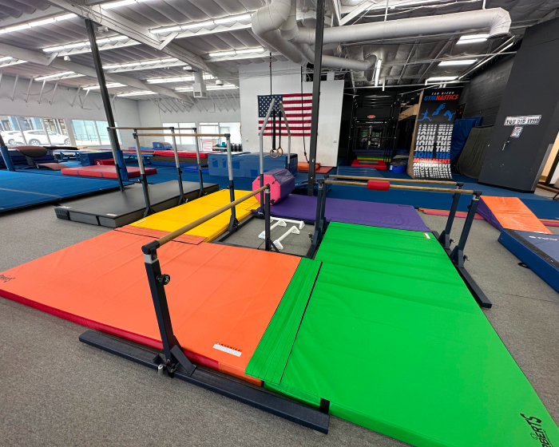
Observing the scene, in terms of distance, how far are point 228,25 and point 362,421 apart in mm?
8433

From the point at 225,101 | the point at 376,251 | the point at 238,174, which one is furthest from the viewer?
the point at 225,101

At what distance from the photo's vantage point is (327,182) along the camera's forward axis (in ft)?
9.10

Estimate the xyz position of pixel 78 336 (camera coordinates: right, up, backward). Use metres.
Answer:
(-1.49, -0.84, -1.73)

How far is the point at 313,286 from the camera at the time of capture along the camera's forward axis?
2.03 metres

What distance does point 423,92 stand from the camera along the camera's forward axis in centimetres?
766

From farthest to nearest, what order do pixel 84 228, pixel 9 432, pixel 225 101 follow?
pixel 225 101
pixel 84 228
pixel 9 432

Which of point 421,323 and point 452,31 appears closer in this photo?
point 421,323

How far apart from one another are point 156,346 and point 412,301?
1901mm

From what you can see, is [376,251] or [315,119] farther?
[315,119]

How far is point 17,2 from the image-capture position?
211 inches

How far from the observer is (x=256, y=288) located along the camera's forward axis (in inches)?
78.8

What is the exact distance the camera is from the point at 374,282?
208cm

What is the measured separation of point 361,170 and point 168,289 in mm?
7462

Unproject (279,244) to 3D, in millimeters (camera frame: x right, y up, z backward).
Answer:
(5, -280, -3086)

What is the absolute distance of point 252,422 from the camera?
1233 millimetres

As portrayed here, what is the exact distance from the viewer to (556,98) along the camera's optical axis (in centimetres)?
512

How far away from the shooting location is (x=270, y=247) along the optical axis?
2.66 m

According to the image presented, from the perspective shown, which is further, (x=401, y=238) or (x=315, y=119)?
(x=315, y=119)

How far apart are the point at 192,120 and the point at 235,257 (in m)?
19.6

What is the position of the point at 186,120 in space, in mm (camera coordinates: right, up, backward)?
(-7591, 8373, -19047)

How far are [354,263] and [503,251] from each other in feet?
7.73

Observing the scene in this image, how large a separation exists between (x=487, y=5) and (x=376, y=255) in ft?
23.1
